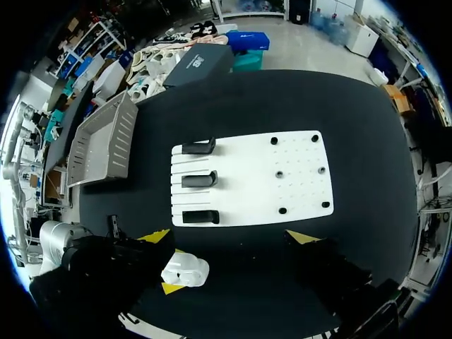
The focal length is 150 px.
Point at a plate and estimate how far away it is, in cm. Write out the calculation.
Location: (247, 156)
Endpoints: (245, 135), (254, 225)
Apparent span = sqrt((254 - 245)**2 + (225 - 135)**2) = 90 px
Physical span ~ 16.0 cm
Distance from the camera = focal length * physical span / apparent span = 150 * 16.0 / 90 = 26.7 cm
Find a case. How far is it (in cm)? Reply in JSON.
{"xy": [185, 270], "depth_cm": 11.5}
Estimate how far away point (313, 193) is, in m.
0.226
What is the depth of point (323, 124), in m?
0.248
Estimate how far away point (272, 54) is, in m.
1.216
